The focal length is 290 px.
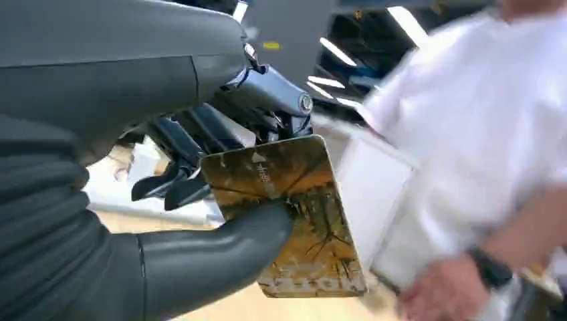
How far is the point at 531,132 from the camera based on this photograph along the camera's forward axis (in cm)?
48.1

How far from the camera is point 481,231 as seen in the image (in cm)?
53.1

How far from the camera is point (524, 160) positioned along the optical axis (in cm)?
48.7

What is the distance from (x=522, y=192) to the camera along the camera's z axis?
1.616 ft

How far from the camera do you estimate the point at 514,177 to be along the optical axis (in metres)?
0.494

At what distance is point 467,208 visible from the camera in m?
0.533
